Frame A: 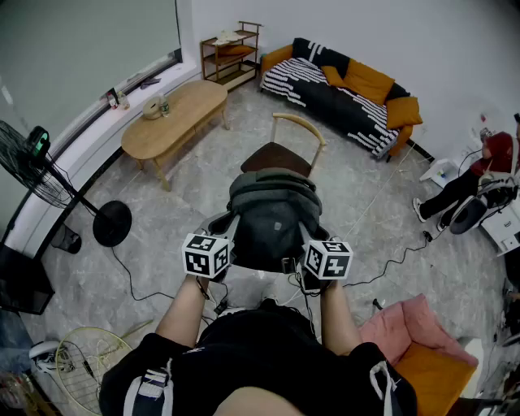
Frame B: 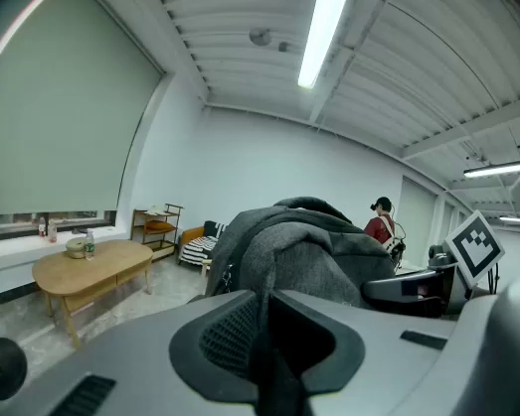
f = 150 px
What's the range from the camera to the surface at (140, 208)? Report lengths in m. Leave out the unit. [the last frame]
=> 2.14
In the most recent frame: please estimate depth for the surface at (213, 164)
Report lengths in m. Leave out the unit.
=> 3.18
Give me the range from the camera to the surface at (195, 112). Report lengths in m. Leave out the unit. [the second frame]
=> 2.94
